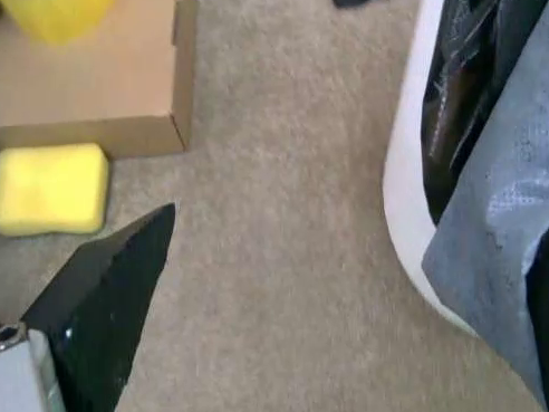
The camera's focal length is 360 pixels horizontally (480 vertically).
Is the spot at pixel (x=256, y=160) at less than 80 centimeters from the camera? Yes.
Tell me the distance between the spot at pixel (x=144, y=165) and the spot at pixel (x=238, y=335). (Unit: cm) ~18.5 centimeters.
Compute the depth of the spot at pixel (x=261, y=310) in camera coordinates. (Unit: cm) ~35.7 centimeters.
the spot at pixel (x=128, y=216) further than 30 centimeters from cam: Yes.
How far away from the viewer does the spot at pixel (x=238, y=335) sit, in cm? ~35.1 centimeters.
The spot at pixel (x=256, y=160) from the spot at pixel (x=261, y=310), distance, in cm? ~12.9 centimeters.
